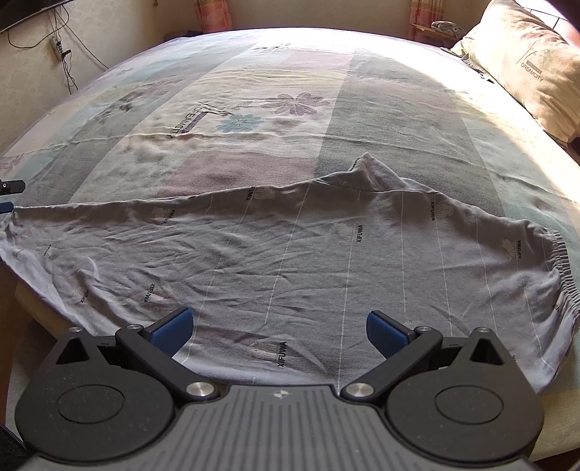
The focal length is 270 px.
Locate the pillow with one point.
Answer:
[532, 62]

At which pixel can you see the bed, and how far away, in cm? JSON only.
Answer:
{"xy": [398, 109], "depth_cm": 39.0}

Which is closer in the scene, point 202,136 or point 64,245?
point 64,245

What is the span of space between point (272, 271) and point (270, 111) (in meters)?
0.303

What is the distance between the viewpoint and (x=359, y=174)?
251 mm

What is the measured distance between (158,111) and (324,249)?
45.1 centimetres

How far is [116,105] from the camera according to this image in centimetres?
52.2

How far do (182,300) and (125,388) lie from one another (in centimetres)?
16.1

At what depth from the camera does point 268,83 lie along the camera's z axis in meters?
0.486

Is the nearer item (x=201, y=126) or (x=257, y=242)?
(x=257, y=242)

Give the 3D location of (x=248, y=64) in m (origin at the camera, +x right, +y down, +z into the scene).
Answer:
(-0.085, -0.477, 0.579)

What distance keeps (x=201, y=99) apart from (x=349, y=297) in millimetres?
468

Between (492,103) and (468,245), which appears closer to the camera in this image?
(468,245)

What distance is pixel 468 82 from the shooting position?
1.803 feet

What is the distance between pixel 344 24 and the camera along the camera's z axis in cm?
168.1

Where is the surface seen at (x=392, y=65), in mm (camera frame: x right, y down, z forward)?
(307, -506, 570)

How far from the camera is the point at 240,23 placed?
1845 millimetres

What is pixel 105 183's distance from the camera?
1.048 feet

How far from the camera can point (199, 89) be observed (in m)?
0.493
